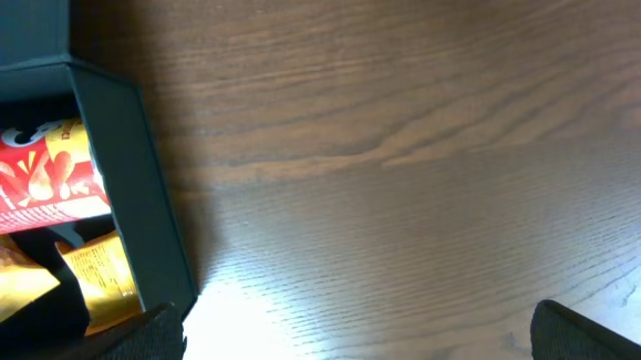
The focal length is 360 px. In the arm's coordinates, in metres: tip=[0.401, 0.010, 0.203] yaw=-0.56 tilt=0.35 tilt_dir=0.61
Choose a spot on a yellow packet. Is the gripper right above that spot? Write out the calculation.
Yellow packet: at (96, 261)
Spot straight below the gripper: (317, 211)
Offset right in the image ≈ -0.149 m
Offset up in the image ≈ -0.024 m
Image right, in the arm's axes = (cos(yaw), sin(yaw)) = (cos(-0.56), sin(-0.56)) = (0.847, -0.531)
Image up, in the arm's axes = (-sin(yaw), cos(yaw)) = (0.531, 0.847)
Move = offset right · image right + offset up · image up = -0.149 · (0.847, -0.531) + (-0.024) · (0.531, 0.847) = (-0.139, 0.059) m
Goal = tip + move = (0.401, 0.010) + (-0.139, 0.059) = (0.262, 0.069) m
Distance to move = √((-0.139)² + 0.059²) = 0.151 m
Lined up (within 0.02 m)? 0.151 ≥ 0.02, so no
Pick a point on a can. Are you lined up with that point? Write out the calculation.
Can: at (52, 193)
Spot straight below the gripper: (317, 211)
Offset right in the image ≈ -0.151 m
Offset up in the image ≈ 0.026 m
Image right, in the arm's axes = (cos(yaw), sin(yaw)) = (cos(-0.56), sin(-0.56)) = (0.847, -0.531)
Image up, in the arm's axes = (-sin(yaw), cos(yaw)) = (0.531, 0.847)
Move = offset right · image right + offset up · image up = -0.151 · (0.847, -0.531) + 0.026 · (0.531, 0.847) = (-0.114, 0.102) m
Goal = tip + move = (0.401, 0.010) + (-0.114, 0.102) = (0.287, 0.112) m
Distance to move = √((-0.114)² + 0.102²) = 0.153 m
Lined up (within 0.02 m)? 0.153 ≥ 0.02, so no
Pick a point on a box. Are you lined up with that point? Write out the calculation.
Box: at (55, 88)
Spot straight below the gripper: (317, 211)
Offset right in the image ≈ -0.167 m
Offset up in the image ≈ 0.089 m
Image right, in the arm's axes = (cos(yaw), sin(yaw)) = (cos(-0.56), sin(-0.56)) = (0.847, -0.531)
Image up, in the arm's axes = (-sin(yaw), cos(yaw)) = (0.531, 0.847)
Move = offset right · image right + offset up · image up = -0.167 · (0.847, -0.531) + 0.089 · (0.531, 0.847) = (-0.094, 0.164) m
Goal = tip + move = (0.401, 0.010) + (-0.094, 0.164) = (0.307, 0.174) m
Distance to move = √((-0.094)² + 0.164²) = 0.189 m
Lined up (within 0.02 m)? 0.189 ≥ 0.02, so no
